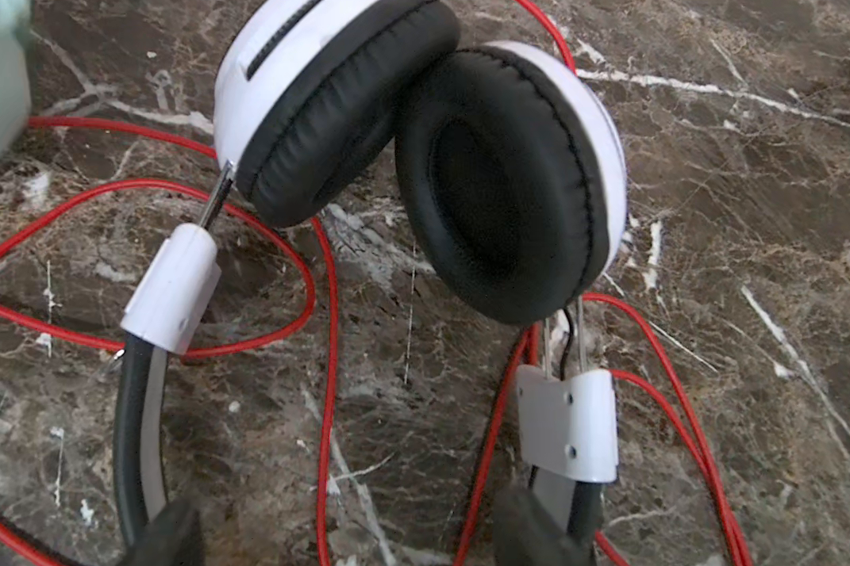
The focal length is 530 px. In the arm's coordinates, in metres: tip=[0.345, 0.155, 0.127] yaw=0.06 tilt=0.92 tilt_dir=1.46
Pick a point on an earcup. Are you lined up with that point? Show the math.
Earcup: at (503, 191)
Going straight down, the gripper lands at: (280, 503)
Gap right in the picture ≈ 0.067 m
Gap up in the picture ≈ 0.091 m
Picture right, in the arm's axes = (cos(yaw), sin(yaw)) = (cos(0.06), sin(0.06)) = (0.998, 0.060)
Picture up, in the arm's axes = (-sin(yaw), cos(yaw)) = (-0.060, 0.998)
Move = gap right × picture right + gap up × picture up = 0.067 × (0.998, 0.060) + 0.091 × (-0.060, 0.998) = (0.061, 0.095) m
New position = tip + move = (0.345, 0.155) + (0.061, 0.095) = (0.406, 0.250) m
Distance to move = √(0.061² + 0.095²) = 0.113 m
Lined up (within 0.02 m)? 0.113 ≥ 0.02, so no
